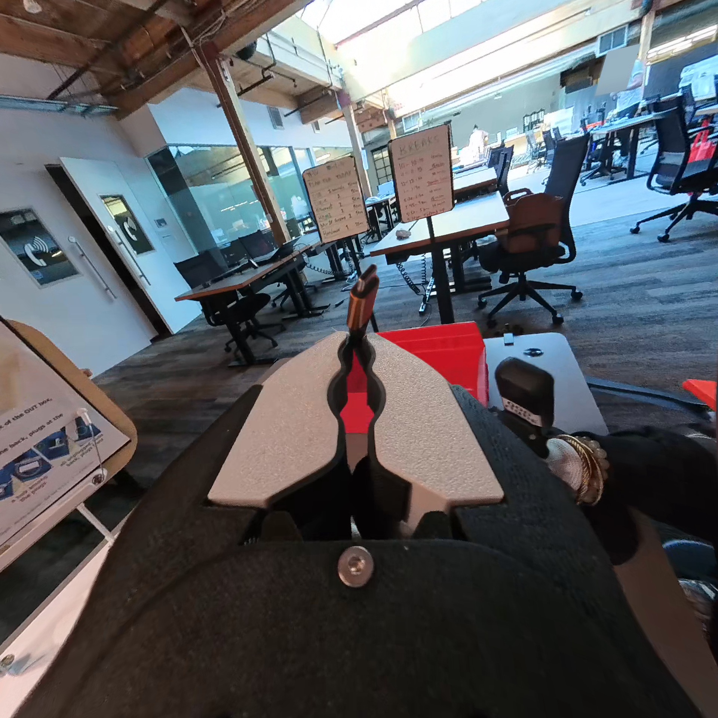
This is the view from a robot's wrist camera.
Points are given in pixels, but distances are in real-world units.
The direct distance between the point at (x=493, y=336) and the point at (x=85, y=148) works out to five hundred fifty-seven centimetres.
Relative to the camera, the point at (x=458, y=418) sits at a depth of eight centimetres.
The depth of the point at (x=18, y=157) is three hundred forty-one centimetres.
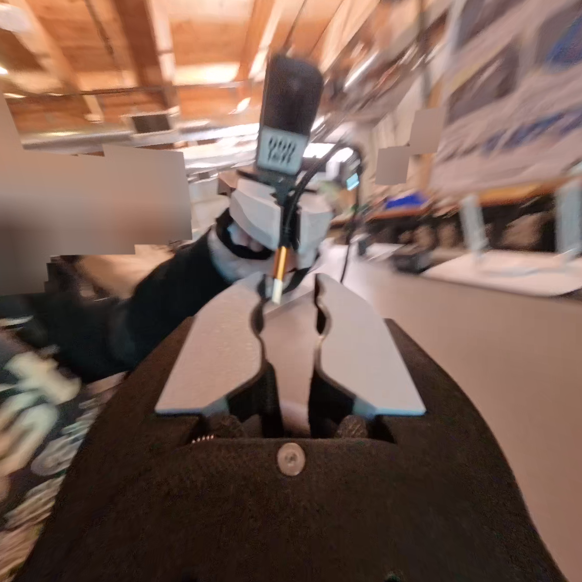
The direct distance between the point at (x=403, y=204) and the point at (x=580, y=100) works out to two hundred forty-four centimetres.
Relative to the camera, the point at (x=403, y=204) sits at a depth of two hundred fifty-one centimetres.
The depth of the point at (x=238, y=105) is four hundred sixty-six centimetres.
